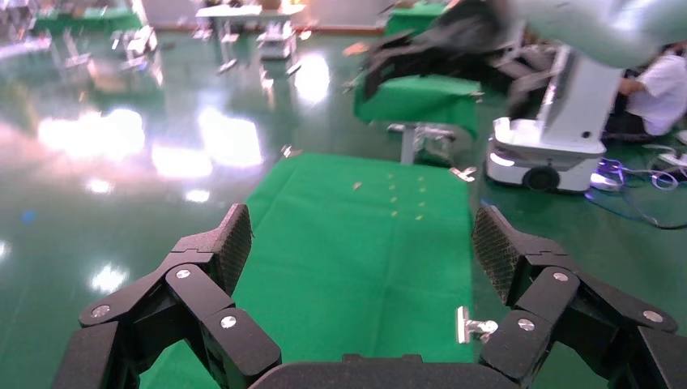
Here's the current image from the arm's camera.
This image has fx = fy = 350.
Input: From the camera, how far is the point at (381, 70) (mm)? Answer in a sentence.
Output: In this image, the depth of the point at (381, 70) is roughly 281 mm.
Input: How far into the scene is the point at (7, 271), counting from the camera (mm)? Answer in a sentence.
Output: Measured from the camera, the point at (7, 271) is 1472 mm away.
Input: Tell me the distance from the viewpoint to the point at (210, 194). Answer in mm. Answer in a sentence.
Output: From the lens, the point at (210, 194) is about 2011 mm away.
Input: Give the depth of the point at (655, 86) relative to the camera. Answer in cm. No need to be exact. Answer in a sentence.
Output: The range from the camera to the point at (655, 86) is 224 cm.
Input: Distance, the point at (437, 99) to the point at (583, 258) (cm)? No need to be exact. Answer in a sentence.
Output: Measured point to point, the point at (437, 99) and the point at (583, 258) are 96 cm apart.
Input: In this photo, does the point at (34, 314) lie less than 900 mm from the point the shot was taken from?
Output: no
